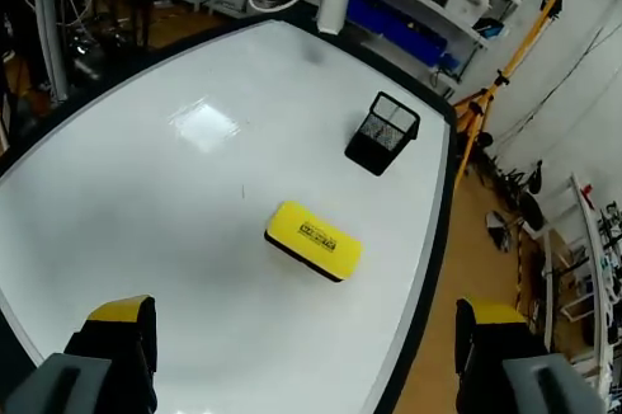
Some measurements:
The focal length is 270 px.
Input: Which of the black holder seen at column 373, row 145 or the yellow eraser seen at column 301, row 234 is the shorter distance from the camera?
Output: the yellow eraser
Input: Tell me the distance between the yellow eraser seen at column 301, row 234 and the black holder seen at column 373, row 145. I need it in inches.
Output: 7.3 in
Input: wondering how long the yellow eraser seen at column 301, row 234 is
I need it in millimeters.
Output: 109 mm
